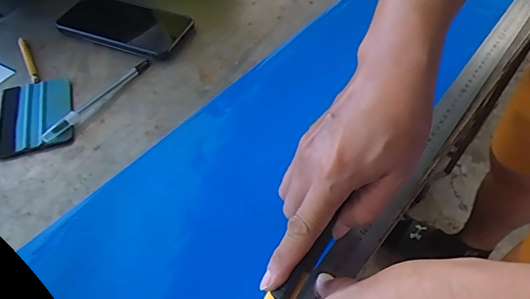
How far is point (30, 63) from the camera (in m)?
0.469
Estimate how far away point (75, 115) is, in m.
0.426
